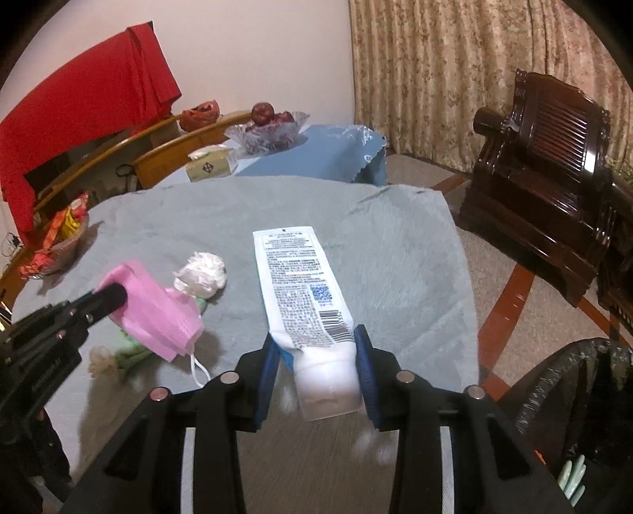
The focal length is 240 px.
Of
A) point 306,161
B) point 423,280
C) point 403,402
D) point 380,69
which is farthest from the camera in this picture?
point 380,69

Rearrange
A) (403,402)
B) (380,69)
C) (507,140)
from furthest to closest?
(380,69) > (507,140) > (403,402)

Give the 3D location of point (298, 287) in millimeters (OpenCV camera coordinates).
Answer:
(-10, 10, 137)

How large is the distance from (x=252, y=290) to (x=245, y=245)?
0.085 meters

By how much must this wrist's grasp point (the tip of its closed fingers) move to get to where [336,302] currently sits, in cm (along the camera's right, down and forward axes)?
(1.0, -1.9, 0.4)

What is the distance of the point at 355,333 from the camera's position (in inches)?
4.52

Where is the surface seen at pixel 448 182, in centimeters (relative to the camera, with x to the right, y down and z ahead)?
(95.1, -63.4, 149.0)

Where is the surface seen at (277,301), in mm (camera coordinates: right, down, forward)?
(-21, 17, 127)

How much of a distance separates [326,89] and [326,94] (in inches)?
1.96

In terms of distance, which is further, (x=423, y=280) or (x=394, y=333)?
(x=423, y=280)

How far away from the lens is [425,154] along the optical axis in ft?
5.932

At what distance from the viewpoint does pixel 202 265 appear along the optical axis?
24.4 cm

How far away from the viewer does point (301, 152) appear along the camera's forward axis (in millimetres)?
601

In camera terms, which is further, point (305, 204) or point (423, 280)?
point (305, 204)

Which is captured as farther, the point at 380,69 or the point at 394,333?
the point at 380,69

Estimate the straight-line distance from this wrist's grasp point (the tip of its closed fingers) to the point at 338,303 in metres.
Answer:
0.021

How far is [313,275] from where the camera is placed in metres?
0.146

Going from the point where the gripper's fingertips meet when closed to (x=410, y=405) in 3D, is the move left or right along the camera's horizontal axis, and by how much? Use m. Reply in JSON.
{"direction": "right", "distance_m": 0.027}

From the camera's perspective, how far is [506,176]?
0.755 metres

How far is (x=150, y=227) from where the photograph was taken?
1.336ft

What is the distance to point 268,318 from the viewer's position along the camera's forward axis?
0.117 metres

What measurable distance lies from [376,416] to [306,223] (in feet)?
0.943

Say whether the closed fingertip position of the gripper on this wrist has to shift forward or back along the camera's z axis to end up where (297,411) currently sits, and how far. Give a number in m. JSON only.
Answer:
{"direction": "forward", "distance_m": 0.030}

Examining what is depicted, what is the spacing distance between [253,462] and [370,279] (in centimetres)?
19.9

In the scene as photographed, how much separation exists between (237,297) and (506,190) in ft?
3.670

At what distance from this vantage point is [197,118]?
104.4 centimetres

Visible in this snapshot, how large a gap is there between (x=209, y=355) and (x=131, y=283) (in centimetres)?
9.9
